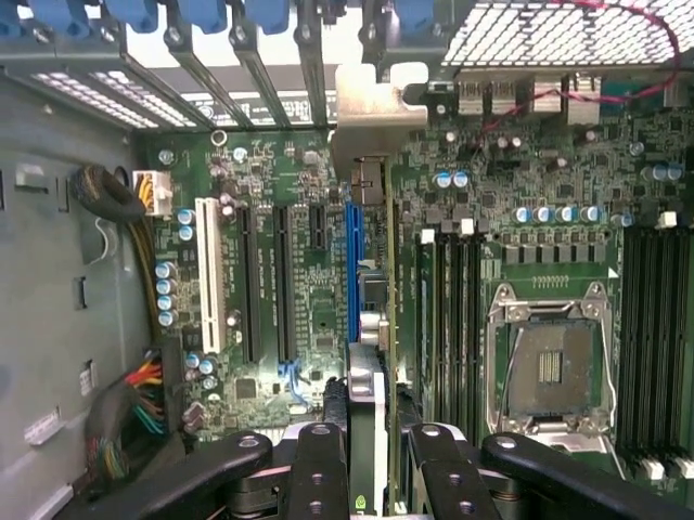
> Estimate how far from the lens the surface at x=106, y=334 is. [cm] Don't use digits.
Twenty-one centimetres
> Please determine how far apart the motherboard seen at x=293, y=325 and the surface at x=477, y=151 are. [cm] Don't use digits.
Fourteen centimetres
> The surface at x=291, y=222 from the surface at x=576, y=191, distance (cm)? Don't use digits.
Seventeen centimetres
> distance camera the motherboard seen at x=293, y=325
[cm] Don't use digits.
Twenty-five centimetres
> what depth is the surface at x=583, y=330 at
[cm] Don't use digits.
Twenty-five centimetres
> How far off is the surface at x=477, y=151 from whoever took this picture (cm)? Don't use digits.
Twenty-four centimetres
